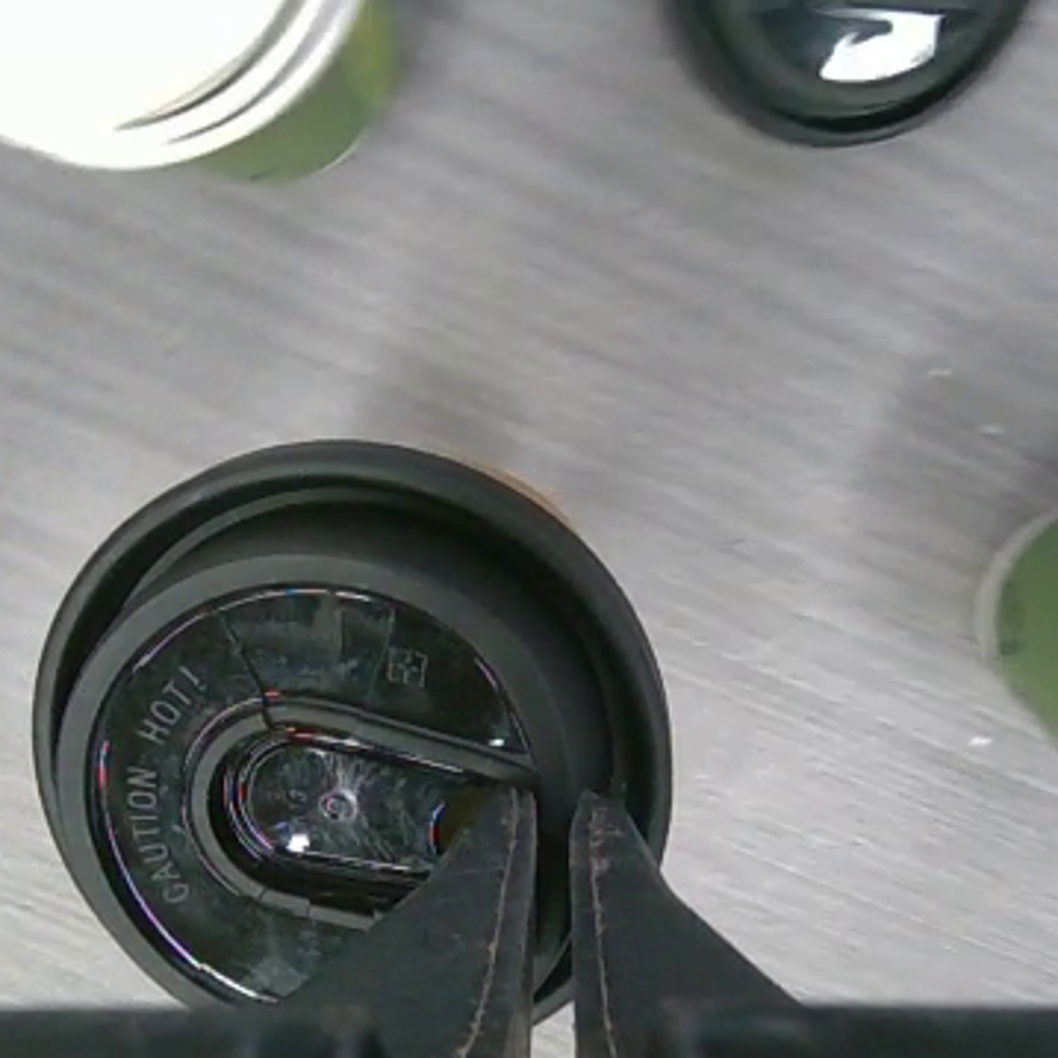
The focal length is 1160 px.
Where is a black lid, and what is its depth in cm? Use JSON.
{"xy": [826, 60], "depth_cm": 26.4}
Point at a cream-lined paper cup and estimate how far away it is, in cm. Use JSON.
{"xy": [246, 75], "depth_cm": 18.0}
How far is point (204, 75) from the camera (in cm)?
17.0
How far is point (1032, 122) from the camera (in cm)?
30.0
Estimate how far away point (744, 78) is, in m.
0.273
